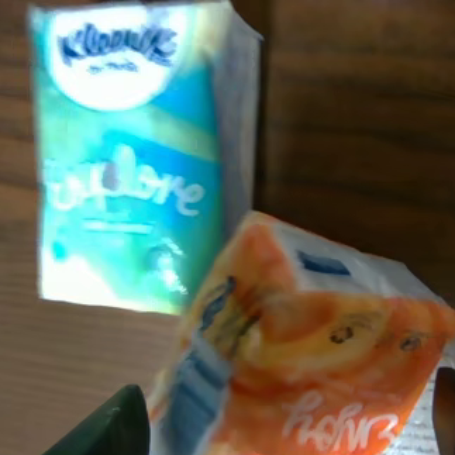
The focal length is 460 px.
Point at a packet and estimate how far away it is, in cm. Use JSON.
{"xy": [317, 330], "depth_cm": 8.5}
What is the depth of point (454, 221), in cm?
11.7
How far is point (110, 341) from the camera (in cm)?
14.8
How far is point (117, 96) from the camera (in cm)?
10.1
